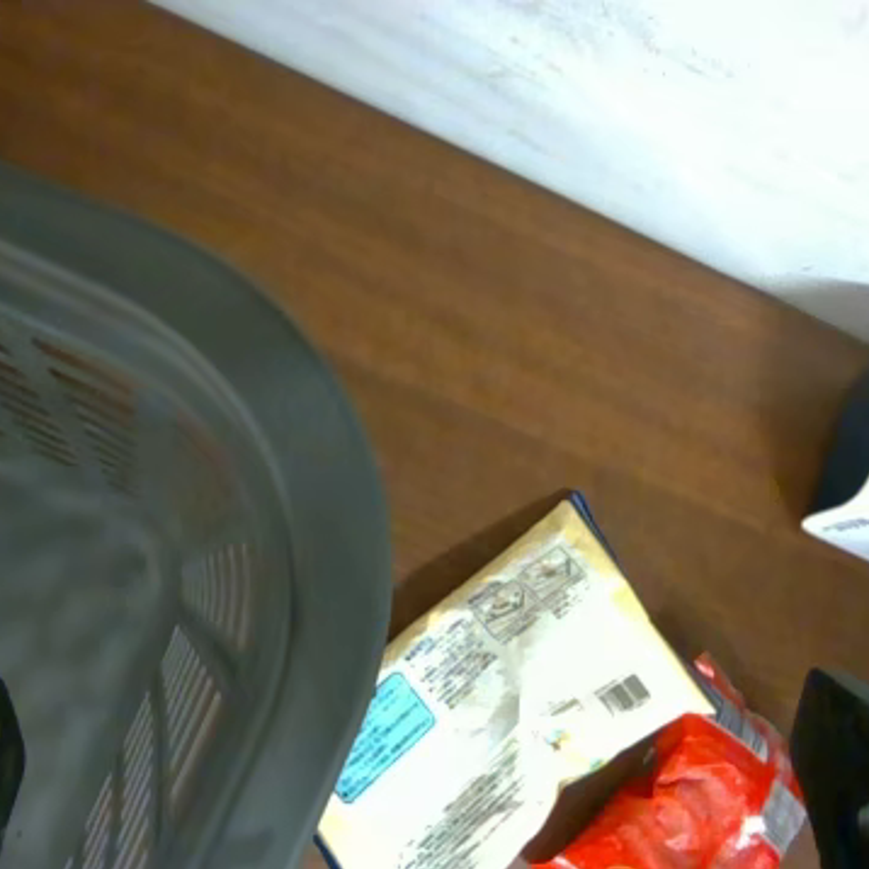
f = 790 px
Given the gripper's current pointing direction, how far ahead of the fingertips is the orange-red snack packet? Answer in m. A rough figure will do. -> 0.21
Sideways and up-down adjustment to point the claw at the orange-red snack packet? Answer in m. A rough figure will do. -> right: 0.15; down: 0.29
